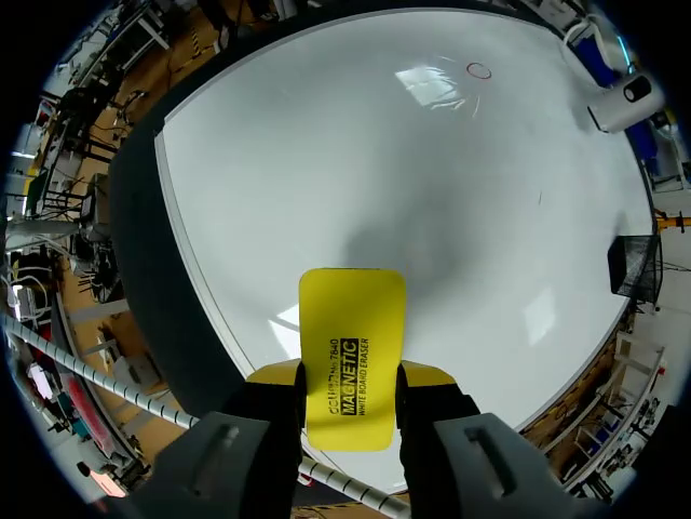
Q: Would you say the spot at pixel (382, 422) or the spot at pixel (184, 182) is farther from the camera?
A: The spot at pixel (184, 182)
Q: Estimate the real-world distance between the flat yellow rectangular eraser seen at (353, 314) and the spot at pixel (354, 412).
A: About 48 mm
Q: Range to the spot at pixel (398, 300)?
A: About 95 mm
